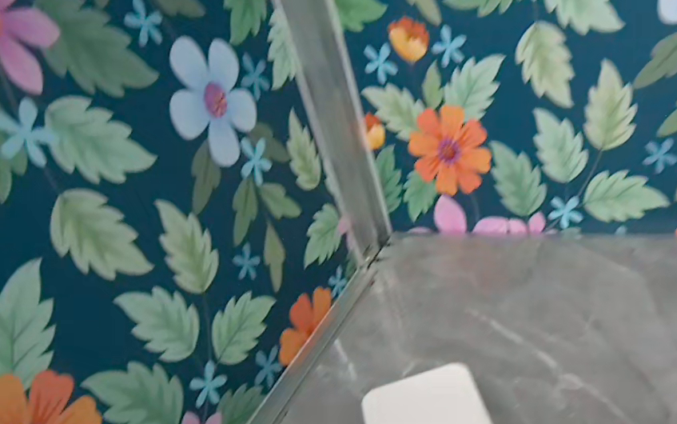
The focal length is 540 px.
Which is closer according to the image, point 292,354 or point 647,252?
point 647,252

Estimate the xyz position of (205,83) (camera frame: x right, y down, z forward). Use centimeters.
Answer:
(-9.0, -8.3, 46.3)

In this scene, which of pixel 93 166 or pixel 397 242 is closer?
pixel 93 166

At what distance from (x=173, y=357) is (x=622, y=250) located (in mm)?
378

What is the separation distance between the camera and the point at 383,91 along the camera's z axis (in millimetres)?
573

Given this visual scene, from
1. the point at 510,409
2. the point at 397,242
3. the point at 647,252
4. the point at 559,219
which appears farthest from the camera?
the point at 397,242

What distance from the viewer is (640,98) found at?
17.34 inches

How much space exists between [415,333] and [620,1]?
0.994 ft

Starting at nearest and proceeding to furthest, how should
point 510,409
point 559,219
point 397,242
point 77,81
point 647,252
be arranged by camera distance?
point 510,409 → point 77,81 → point 647,252 → point 559,219 → point 397,242

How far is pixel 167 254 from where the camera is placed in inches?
16.85

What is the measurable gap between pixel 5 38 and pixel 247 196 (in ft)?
0.59

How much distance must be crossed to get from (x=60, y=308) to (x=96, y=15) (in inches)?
6.58

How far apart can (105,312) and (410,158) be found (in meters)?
0.32

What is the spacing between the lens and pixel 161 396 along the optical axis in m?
0.41

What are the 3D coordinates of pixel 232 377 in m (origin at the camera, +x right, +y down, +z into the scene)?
(-0.083, 0.131, 0.469)

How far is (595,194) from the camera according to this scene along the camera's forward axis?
0.49 metres

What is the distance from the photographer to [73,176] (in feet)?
1.24

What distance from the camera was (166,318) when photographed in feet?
1.39

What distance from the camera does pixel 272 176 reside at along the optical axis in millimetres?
519

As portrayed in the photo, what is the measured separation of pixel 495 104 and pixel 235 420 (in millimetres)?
353

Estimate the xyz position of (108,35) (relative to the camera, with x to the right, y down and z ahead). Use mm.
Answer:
(-132, -95, 405)

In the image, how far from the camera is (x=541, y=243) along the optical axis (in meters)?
0.49

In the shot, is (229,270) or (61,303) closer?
(61,303)
